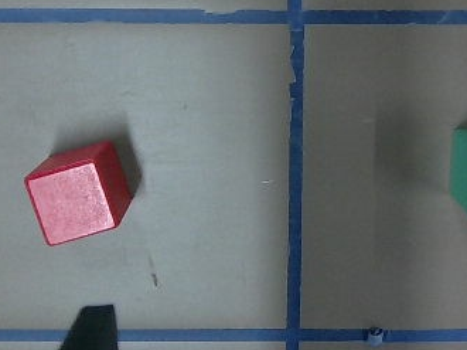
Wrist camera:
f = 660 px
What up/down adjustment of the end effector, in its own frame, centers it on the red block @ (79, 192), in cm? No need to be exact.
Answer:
The gripper should go 4 cm down.
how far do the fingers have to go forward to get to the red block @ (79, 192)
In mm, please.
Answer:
That'd be 252 mm.
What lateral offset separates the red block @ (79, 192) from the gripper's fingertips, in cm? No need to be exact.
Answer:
It comes to 13 cm left.
